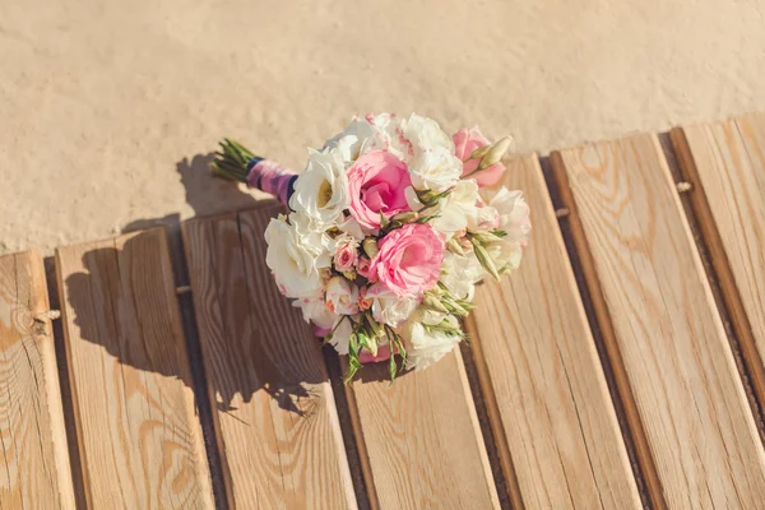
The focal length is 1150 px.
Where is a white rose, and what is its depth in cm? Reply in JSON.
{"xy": [321, 190], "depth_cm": 92.2}
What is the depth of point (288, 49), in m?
1.21
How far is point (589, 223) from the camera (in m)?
1.14
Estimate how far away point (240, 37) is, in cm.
121.0
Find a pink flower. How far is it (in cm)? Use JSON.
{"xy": [378, 188], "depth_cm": 92.0}
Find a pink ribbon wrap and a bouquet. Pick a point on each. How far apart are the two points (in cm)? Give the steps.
Pink ribbon wrap: pixel (272, 179), depth: about 109.6 cm
Bouquet: pixel (388, 233), depth: about 90.9 cm
Offset in the image plane: about 12.3 cm
Depth offset = 109.6 - 90.9 = 18.7 cm
Straight-line distance = sqrt(offset in the image plane^2 + depth offset^2) = sqrt(12.3^2 + 18.7^2) = 22.4 cm
